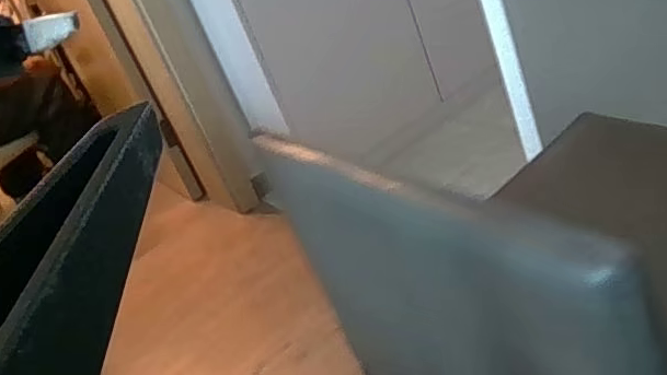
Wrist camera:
**Question:** What depth would a depth sensor at the camera report for the backrest at x=502, y=324?
**Answer:** Approximately 0.375m.

**Question:** is the camera less than 1m away from the person at x=0, y=116
**Answer:** Nope.

**Question:** how far away is the surface at x=163, y=265 from the camera in this shot
**Answer:** Approximately 2.186m.

**Question:** Could you check which is nearer to the camera, the surface at x=280, y=179 or the surface at x=522, y=3?
**Answer:** The surface at x=280, y=179.

**Question:** At what distance from the camera does the surface at x=644, y=85 appear?
**Answer:** Approximately 1.184m.

**Question:** For this image, determine the depth of the surface at x=329, y=106.
**Answer:** Approximately 2.072m.

